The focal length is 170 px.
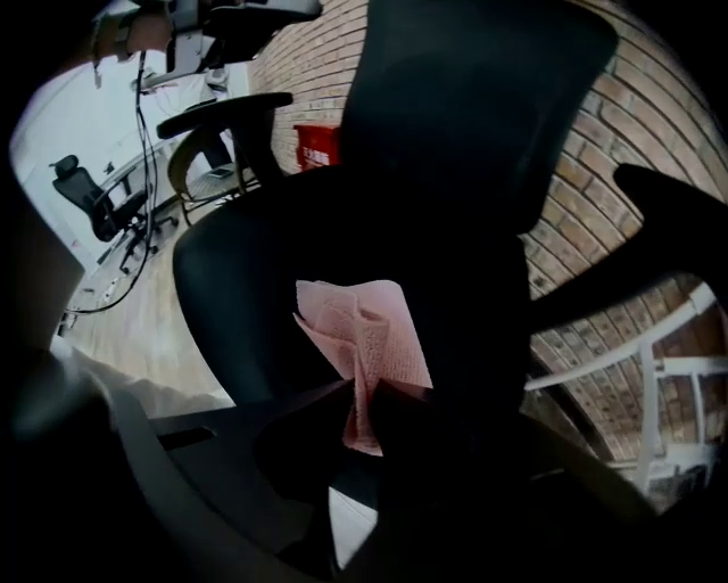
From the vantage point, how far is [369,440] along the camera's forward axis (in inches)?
3.82

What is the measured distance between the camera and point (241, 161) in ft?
1.556

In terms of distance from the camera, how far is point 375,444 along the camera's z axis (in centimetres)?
9.6

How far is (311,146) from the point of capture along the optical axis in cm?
57.9

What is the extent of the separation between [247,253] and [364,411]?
0.235 meters

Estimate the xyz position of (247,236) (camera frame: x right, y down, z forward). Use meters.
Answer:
(-0.176, -0.083, 0.221)

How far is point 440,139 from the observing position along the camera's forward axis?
0.260m

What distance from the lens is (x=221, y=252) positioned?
0.200m

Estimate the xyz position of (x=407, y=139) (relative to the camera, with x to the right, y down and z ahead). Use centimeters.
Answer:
(9.1, -32.8, 29.3)

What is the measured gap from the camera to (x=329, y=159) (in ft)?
1.801

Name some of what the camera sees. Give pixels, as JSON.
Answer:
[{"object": "seat", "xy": [256, 286]}, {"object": "cloth", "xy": [370, 336]}]

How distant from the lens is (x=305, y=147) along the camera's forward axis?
2.022 ft
